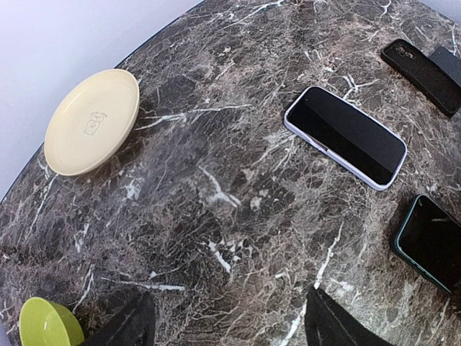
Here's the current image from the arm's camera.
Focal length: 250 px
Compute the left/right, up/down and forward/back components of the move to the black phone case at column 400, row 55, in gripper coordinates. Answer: 27.8 cm right, then 14.0 cm up, then 28.6 cm forward
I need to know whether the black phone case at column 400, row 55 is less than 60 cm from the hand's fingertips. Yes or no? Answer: Yes
